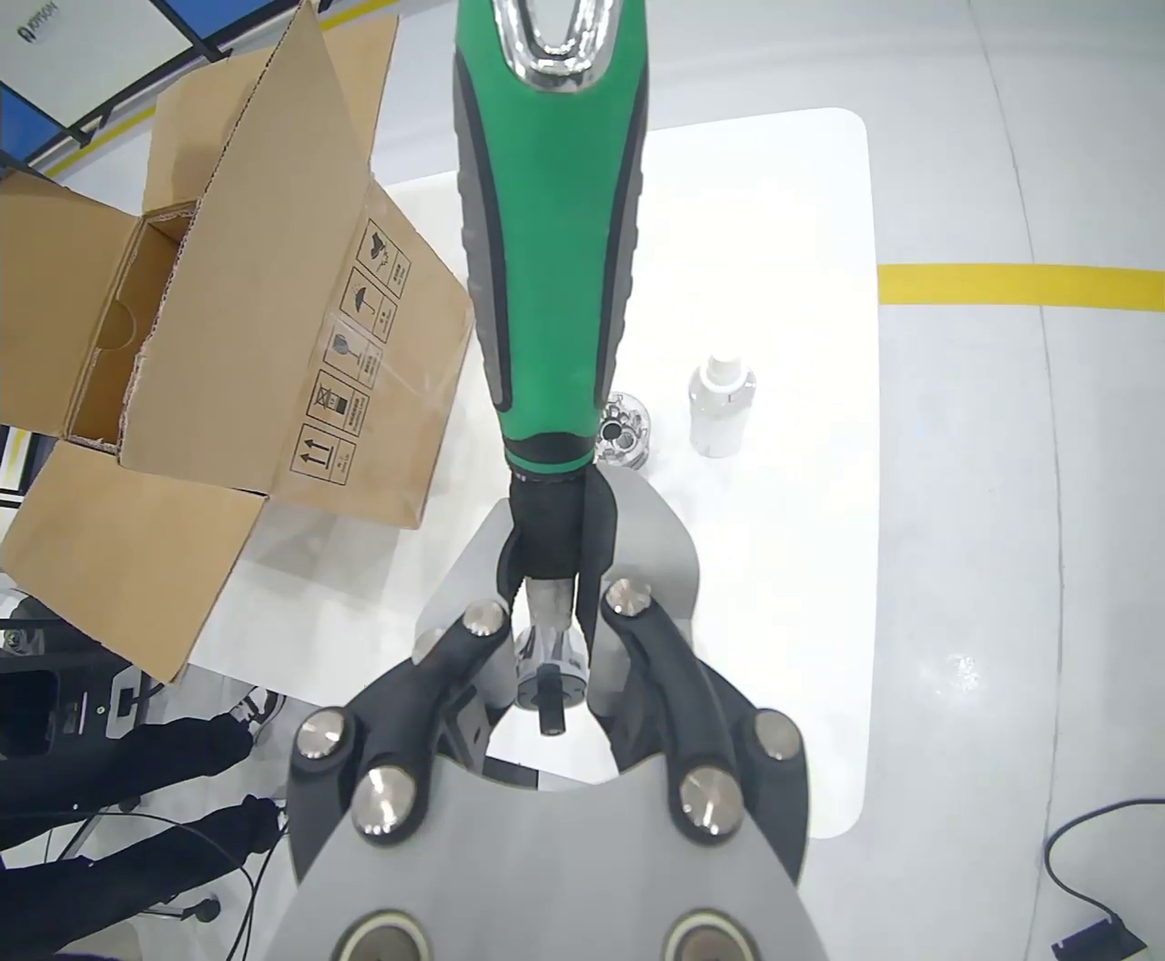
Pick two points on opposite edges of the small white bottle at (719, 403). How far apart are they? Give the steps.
Actual size ≈ 4.0 cm
Edges: (689, 396), (748, 411)
Size in pixels = sqrt((748 - 689)^2 + (411 - 396)^2) = 61 px
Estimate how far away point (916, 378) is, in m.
0.915
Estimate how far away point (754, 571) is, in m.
0.327
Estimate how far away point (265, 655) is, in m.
0.442
